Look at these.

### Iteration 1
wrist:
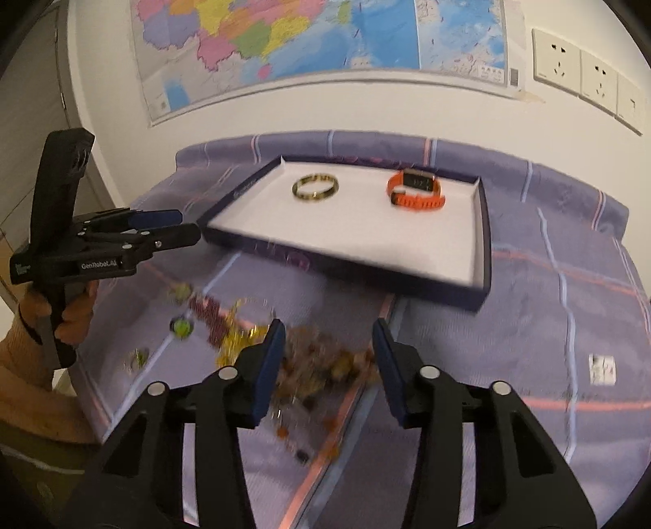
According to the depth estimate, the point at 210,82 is 40.9 cm from the camera.
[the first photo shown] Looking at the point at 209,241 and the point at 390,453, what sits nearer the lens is the point at 390,453.
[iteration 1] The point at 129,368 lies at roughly 16.1 cm from the camera.

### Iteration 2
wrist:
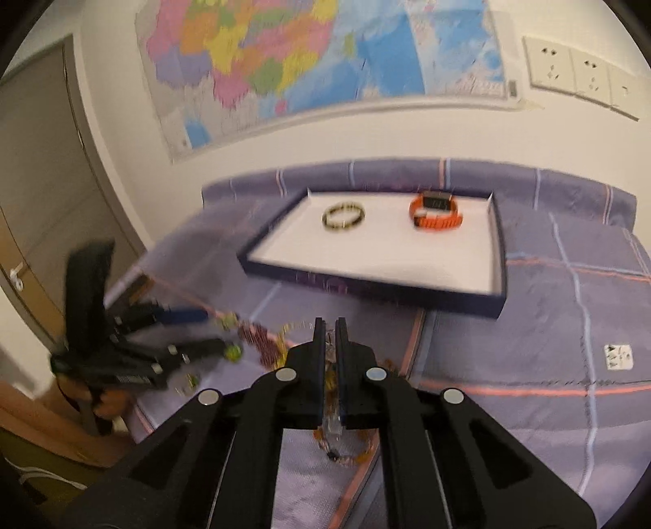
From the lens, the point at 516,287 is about 19.3 cm away.

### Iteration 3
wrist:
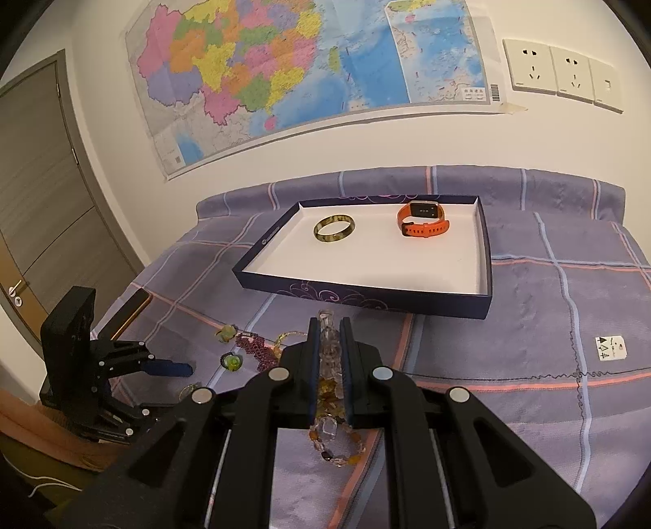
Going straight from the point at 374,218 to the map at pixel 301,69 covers 30.7 cm.
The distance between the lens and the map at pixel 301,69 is 35.1 cm.
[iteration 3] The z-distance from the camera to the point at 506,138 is 29.3 cm.
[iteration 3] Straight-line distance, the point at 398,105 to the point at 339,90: 10.4 cm.
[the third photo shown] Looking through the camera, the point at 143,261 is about 126.1 cm away.
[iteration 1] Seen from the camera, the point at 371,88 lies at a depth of 32.3 cm.
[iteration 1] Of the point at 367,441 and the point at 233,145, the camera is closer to the point at 367,441.
